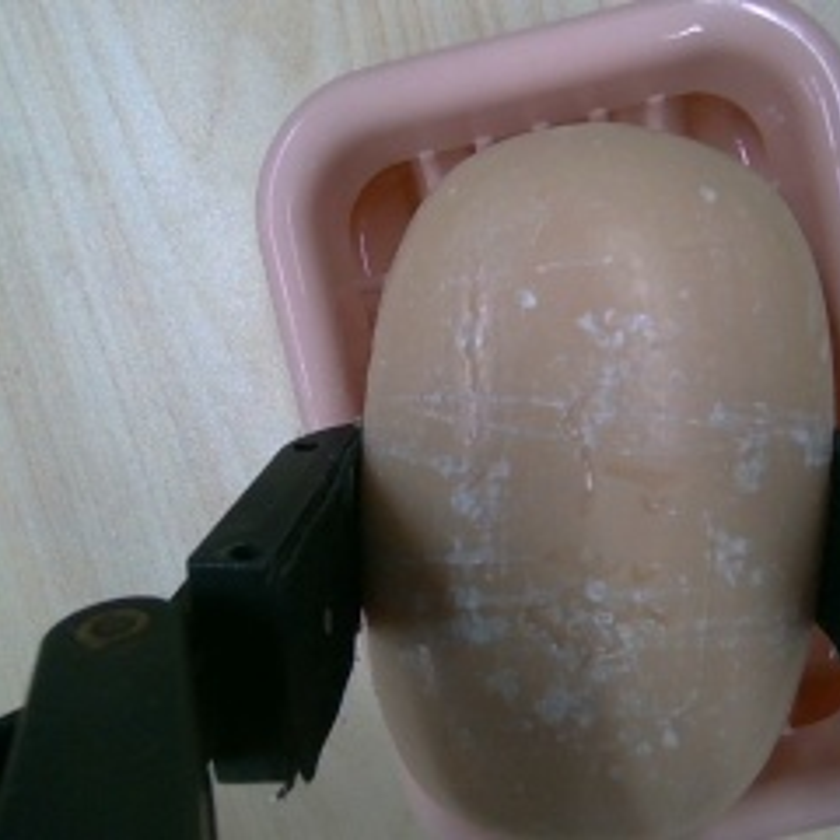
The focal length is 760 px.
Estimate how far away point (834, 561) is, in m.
0.086
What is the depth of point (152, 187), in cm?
13.6
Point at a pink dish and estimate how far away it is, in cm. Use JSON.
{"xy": [299, 211], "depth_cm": 10.4}
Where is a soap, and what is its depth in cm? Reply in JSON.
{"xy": [596, 488], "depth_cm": 7.4}
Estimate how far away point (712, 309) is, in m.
0.074
